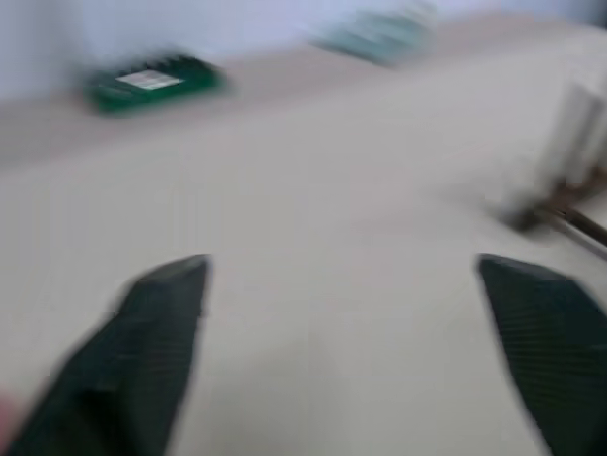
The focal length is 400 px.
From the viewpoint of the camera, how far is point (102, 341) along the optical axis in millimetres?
62

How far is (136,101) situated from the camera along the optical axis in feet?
1.488

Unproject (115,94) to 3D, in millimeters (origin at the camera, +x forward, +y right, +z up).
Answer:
(453, -215, 153)

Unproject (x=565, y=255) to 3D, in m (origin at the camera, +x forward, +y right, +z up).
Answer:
(0.257, 0.173, -0.018)

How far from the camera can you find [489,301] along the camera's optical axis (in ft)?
0.317

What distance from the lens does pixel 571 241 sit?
26.8 centimetres

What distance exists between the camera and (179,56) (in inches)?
20.88

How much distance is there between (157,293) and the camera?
2.86 inches

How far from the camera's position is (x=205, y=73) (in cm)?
49.2

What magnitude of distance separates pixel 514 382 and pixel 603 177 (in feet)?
0.962

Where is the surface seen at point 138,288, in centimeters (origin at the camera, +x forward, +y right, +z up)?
(7.4, -3.1, -1.1)

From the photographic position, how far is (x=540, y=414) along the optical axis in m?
0.073

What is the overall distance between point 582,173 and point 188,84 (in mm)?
416

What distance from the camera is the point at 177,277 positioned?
0.265 ft
